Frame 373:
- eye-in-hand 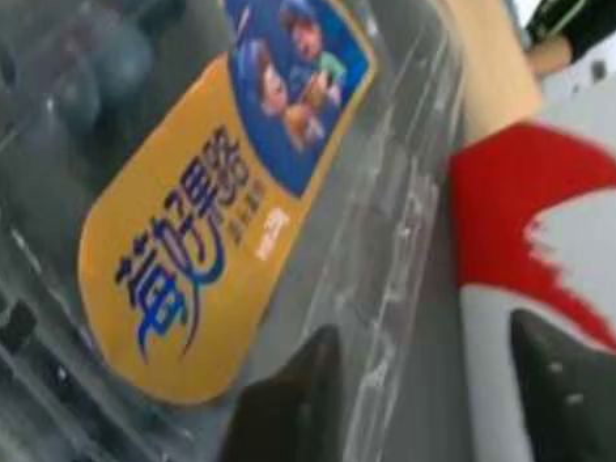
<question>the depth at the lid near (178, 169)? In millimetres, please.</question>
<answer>Close to 180 mm.</answer>
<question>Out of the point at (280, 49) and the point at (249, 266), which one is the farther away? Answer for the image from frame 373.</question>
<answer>The point at (280, 49), it's more distant.</answer>
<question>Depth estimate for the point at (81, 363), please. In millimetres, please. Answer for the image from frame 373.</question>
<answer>That's 139 mm.</answer>
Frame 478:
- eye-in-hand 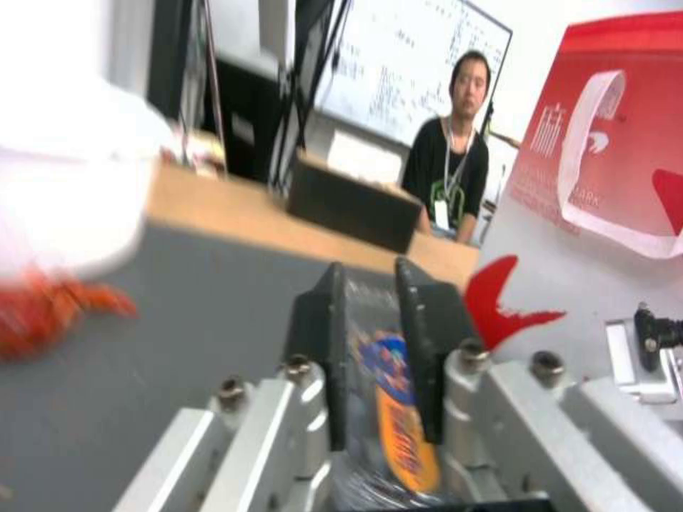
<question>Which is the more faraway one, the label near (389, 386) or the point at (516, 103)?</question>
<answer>the point at (516, 103)</answer>
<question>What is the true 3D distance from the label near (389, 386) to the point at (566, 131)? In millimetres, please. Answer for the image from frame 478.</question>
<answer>Best guess: 269 mm.</answer>
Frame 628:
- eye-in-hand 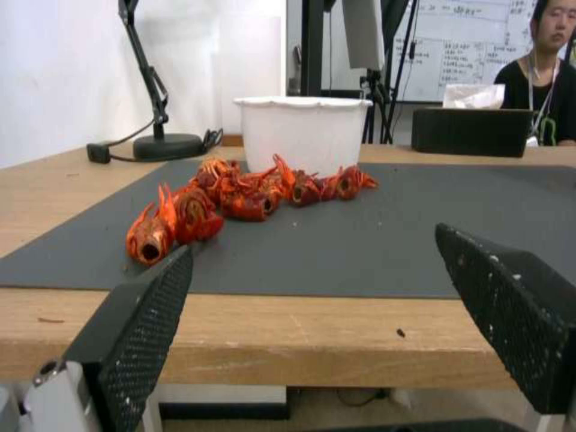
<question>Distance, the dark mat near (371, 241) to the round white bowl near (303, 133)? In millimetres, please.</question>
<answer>My estimate is 168 mm.</answer>
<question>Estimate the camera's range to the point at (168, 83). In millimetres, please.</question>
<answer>It's 752 mm away.</answer>
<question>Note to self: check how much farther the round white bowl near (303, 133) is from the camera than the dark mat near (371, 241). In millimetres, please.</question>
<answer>121 mm farther.</answer>
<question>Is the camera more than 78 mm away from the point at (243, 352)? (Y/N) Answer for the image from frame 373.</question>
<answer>Y</answer>
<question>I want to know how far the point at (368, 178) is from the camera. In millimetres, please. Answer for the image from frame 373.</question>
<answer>That's 279 mm.</answer>
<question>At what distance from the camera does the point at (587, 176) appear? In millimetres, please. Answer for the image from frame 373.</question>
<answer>306 mm from the camera.</answer>
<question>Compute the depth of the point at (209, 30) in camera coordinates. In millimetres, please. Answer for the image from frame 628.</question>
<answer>I'd say 723 mm.</answer>
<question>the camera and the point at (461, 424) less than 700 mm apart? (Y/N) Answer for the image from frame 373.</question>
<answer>Y</answer>
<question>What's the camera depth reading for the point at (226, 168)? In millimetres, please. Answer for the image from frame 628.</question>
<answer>Its depth is about 410 mm.</answer>
